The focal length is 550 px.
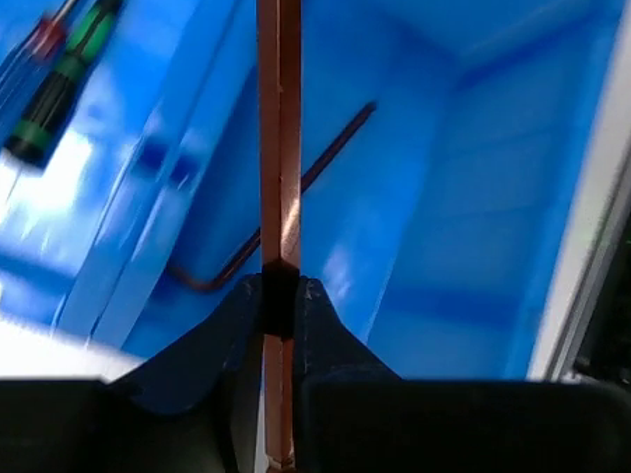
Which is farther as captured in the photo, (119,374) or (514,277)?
(119,374)

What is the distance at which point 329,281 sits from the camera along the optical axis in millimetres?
301

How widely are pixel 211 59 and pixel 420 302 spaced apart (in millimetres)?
163

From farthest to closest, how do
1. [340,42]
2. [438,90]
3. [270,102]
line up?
1. [438,90]
2. [340,42]
3. [270,102]

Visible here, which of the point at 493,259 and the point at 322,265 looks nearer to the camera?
the point at 493,259

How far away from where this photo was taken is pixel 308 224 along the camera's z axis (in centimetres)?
29.7

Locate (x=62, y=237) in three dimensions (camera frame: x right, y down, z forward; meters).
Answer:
(-0.117, 0.000, 0.250)

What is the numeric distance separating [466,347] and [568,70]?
13.1 centimetres

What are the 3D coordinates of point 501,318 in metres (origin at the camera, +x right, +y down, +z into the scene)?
(0.074, 0.033, 0.222)

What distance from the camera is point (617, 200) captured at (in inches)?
15.13

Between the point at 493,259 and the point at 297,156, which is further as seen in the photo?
the point at 493,259

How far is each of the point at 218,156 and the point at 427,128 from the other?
0.418 feet

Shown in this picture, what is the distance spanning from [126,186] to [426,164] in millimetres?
206

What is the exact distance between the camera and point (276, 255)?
0.463 ft

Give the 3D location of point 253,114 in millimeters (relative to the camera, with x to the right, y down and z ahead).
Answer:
(-32, -64, 287)

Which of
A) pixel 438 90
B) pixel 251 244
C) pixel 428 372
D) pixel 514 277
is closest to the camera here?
pixel 514 277

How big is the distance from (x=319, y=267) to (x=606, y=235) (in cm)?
21.3

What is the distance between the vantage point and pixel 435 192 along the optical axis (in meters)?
0.306

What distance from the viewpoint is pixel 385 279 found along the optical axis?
314 millimetres

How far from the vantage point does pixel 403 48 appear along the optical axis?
32.3cm

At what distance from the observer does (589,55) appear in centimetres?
23.8

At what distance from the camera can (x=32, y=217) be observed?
0.808 ft

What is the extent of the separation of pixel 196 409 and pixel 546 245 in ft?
0.620
